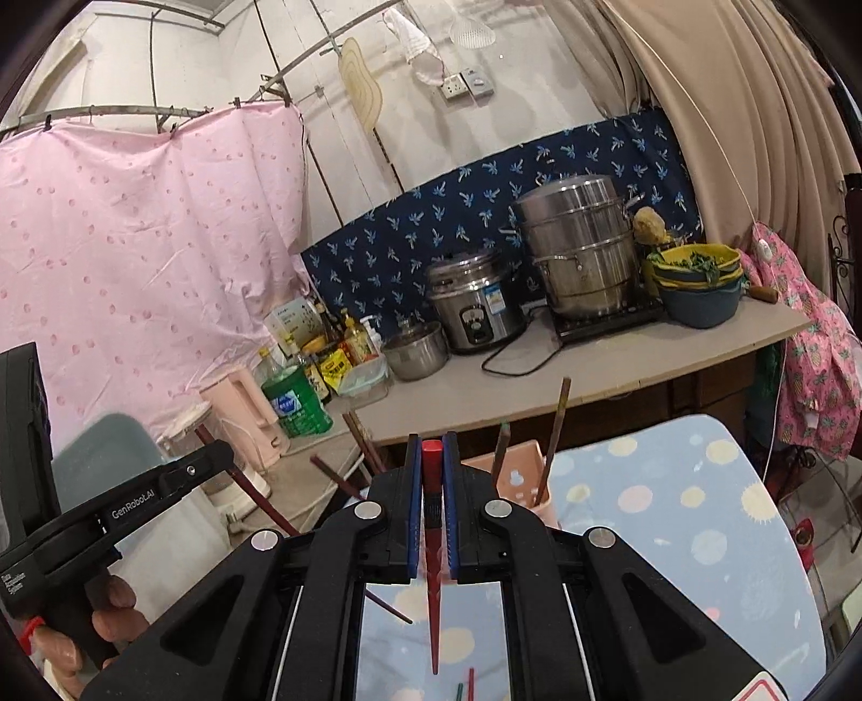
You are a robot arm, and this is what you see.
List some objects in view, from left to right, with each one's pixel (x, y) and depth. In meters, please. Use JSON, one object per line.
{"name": "green detergent bottle", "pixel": [299, 409], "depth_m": 0.789}
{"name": "clear plastic container", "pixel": [366, 383], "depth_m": 0.870}
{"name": "metal cooking pot", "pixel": [417, 352], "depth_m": 0.902}
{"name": "silver rice cooker", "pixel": [471, 294], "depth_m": 0.852}
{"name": "metal cooking pot", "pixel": [577, 230], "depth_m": 0.632}
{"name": "blue plastic basin", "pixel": [706, 309], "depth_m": 0.520}

